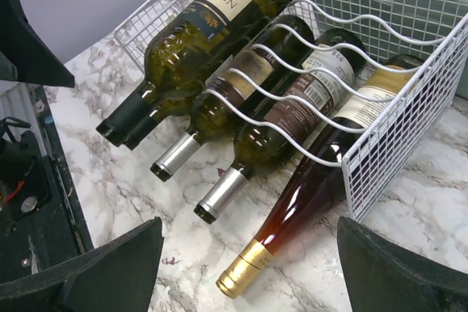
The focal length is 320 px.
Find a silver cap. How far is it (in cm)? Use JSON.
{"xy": [221, 194], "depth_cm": 36.5}
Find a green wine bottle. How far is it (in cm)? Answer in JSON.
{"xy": [223, 19], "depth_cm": 32.9}
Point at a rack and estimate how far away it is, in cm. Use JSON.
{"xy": [430, 23], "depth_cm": 31.7}
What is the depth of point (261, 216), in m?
0.396
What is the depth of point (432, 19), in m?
0.311
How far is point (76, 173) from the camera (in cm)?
52.7
